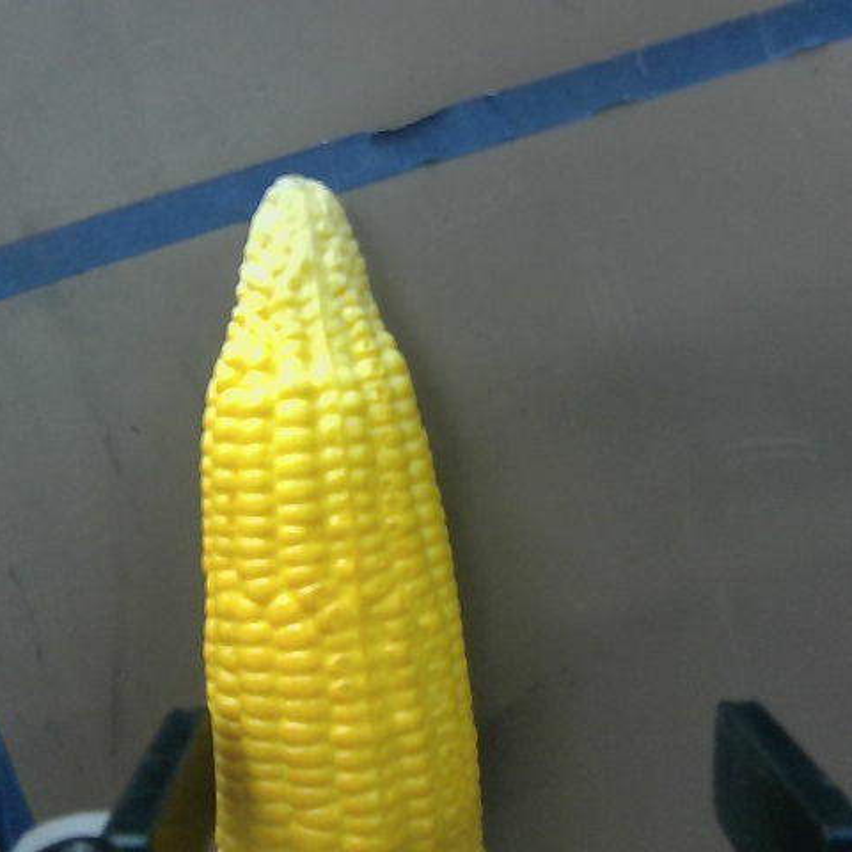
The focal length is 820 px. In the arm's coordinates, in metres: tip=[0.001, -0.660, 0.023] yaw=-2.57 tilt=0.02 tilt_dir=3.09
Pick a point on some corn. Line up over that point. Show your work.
Corn: at (339, 693)
Going straight down, the gripper lands at: (457, 723)
Gap right in the picture ≈ -0.021 m
Gap up in the picture ≈ 0.017 m
Picture right, in the arm's axes = (cos(yaw), sin(yaw)) = (cos(-2.57), sin(-2.57)) = (-0.841, -0.541)
Picture up, in the arm's axes = (-sin(yaw), cos(yaw)) = (0.541, -0.841)
Move = gap right · picture right + gap up · picture up = -0.021 · (-0.841, -0.541) + 0.017 · (0.541, -0.841) = (0.027, -0.003) m
Target = tip + move = (0.001, -0.660) + (0.027, -0.003) = (0.028, -0.663) m
Distance to move = √(0.027² + (-0.003)²) = 0.027 m
Already lined up (within 0.02 m)? 0.027 ≥ 0.02, so no
